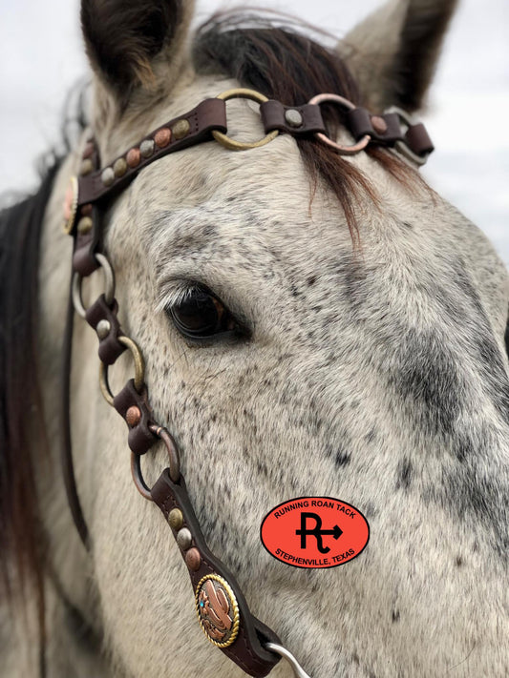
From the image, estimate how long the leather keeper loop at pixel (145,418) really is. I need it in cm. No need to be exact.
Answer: 4 cm
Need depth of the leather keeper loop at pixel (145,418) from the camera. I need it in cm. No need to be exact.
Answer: 58 cm
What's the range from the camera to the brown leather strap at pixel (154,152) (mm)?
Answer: 621 mm
